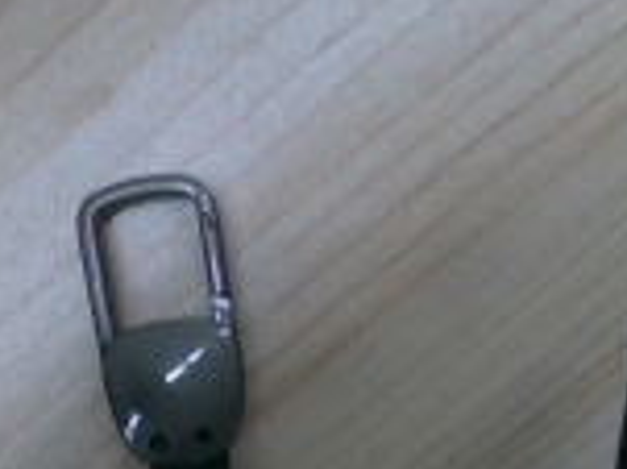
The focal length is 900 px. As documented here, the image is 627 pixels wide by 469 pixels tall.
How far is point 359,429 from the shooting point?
5.52 inches

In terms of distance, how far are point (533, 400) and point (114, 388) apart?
0.064 metres

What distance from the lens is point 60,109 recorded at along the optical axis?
0.139m

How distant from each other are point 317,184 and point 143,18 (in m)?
0.037

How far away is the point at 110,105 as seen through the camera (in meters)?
0.139

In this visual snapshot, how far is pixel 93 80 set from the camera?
0.457 ft

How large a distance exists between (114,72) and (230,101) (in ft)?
0.061

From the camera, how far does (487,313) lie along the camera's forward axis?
5.55 inches

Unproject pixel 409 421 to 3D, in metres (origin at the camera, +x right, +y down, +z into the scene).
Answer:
(0.014, 0.029, 0.140)

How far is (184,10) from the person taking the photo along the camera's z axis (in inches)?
5.50

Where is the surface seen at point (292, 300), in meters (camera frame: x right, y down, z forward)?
(-0.004, 0.010, 0.140)

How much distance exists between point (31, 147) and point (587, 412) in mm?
95

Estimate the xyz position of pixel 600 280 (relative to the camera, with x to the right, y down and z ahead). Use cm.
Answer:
(4.2, 0.7, 14.1)

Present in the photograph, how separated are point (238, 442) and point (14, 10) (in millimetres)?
76

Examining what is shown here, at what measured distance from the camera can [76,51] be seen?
13.9cm

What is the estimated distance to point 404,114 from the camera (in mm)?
141

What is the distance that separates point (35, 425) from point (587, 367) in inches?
3.40

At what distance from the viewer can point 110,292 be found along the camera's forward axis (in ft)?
0.452
